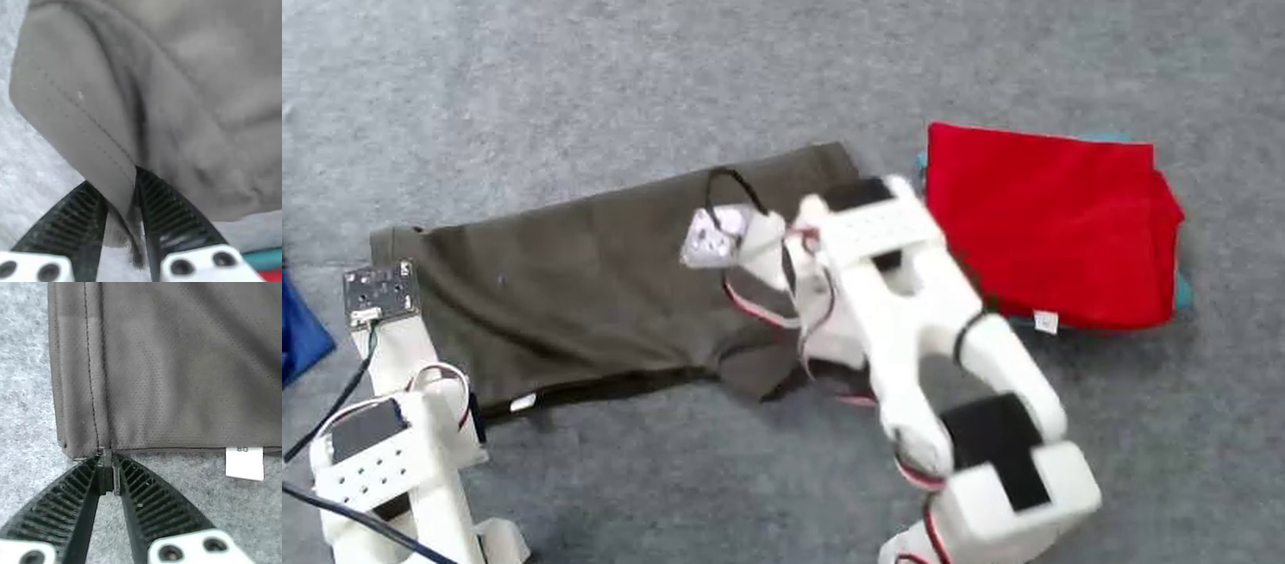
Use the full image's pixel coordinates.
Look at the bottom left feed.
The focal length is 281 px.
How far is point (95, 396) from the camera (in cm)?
12.0
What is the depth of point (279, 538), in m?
0.137
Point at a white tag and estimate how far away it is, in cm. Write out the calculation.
Position in the image: (245, 462)
Endpoints: (244, 447), (244, 478)
Apparent size = 478 - 447 = 31 px
Real size ≈ 1.5 cm
Depth = focal length · real size / apparent size = 281 · 1.5 / 31 = 13.6 cm
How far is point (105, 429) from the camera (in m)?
0.121
